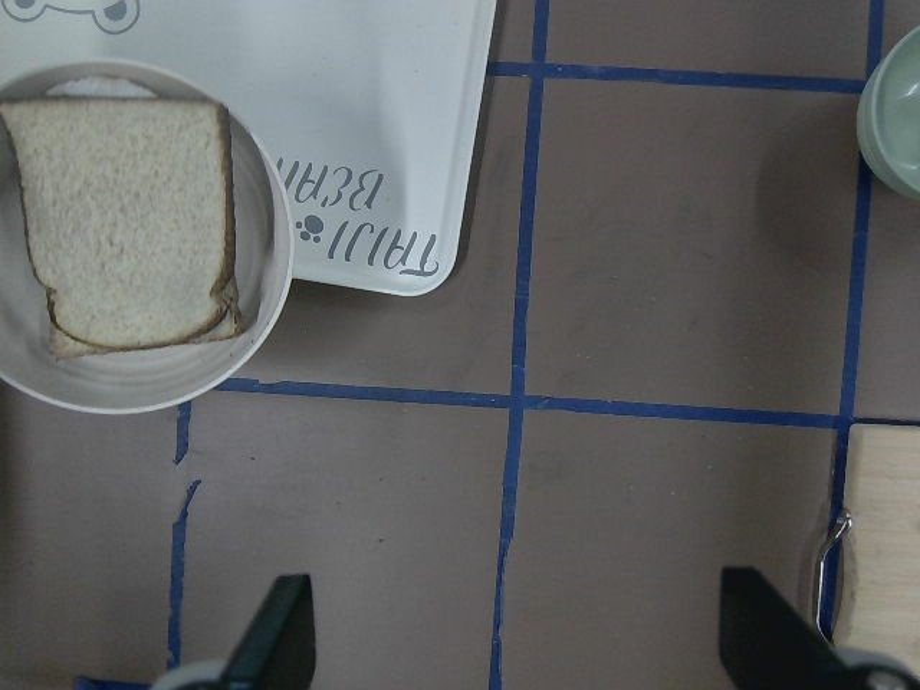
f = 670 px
[request] What translation, sideways and vertical only, points the jaws at the bread near (125, 178) (mm)? Format: JSON Positive means right and down.
[reply] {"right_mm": -200, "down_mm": -126}
[request] gripper pushed 100mm where it points... still short of the bread near (125, 178)? Format: JSON
[reply] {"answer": true}
